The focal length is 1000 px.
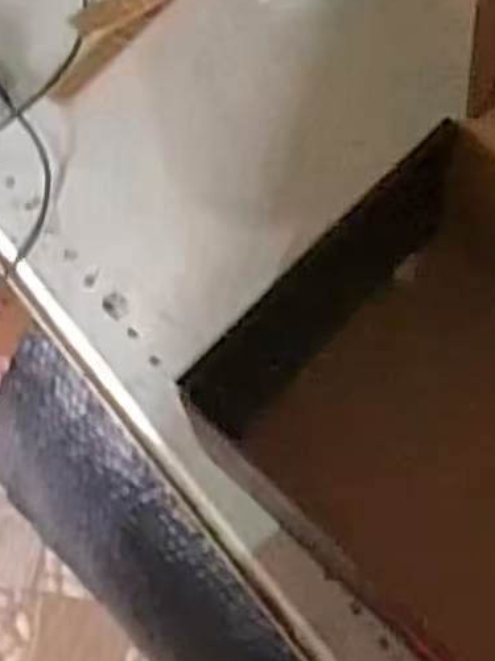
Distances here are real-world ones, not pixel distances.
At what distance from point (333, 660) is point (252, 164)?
0.34 metres

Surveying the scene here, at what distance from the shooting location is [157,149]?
0.73 meters

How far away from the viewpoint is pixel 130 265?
706 mm

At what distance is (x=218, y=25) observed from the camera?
0.76 metres

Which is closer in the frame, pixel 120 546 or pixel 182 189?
pixel 182 189

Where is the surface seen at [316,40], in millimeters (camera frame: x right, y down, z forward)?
(52, -222, 748)

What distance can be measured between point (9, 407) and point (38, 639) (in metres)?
0.60

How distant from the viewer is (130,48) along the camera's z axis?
2.489 ft

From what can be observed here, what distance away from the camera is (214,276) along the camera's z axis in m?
0.70

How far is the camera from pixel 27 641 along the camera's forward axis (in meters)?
1.42

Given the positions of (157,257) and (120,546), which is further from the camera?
(120,546)

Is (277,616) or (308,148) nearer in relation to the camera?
(277,616)

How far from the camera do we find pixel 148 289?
700mm

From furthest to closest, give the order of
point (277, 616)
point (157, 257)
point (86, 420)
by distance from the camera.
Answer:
point (86, 420)
point (157, 257)
point (277, 616)

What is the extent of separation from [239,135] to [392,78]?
0.400 feet

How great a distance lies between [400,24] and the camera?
737 millimetres

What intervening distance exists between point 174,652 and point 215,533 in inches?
10.25

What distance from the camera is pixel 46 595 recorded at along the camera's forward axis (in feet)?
4.70

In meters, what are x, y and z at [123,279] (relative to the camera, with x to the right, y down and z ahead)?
(-0.085, -0.036, 0.703)

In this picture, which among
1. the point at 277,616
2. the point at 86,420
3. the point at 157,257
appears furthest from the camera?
the point at 86,420

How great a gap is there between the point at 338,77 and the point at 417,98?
2.46 inches

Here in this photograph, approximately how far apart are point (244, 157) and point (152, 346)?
0.15m

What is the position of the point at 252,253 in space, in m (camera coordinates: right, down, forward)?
(0.004, -0.054, 0.707)
